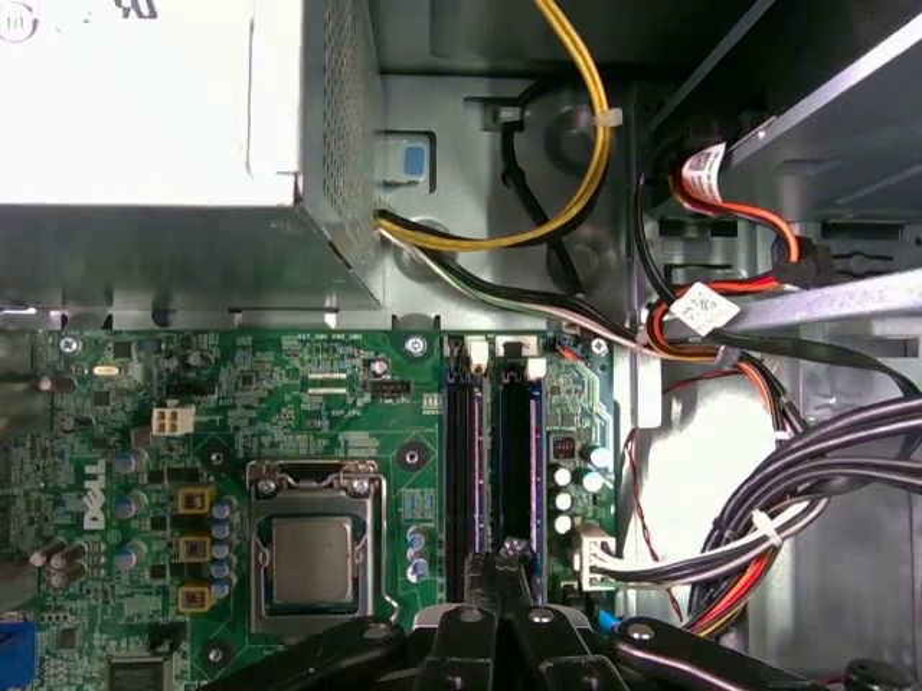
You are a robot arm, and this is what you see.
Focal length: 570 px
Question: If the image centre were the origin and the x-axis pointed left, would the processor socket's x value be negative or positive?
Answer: positive

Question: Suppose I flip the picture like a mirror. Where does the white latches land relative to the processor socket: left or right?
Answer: left

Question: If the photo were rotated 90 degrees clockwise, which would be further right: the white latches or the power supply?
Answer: the power supply

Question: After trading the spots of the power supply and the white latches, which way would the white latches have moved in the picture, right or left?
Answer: left

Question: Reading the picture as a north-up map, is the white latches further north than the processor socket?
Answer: yes

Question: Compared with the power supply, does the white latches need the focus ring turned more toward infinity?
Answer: yes

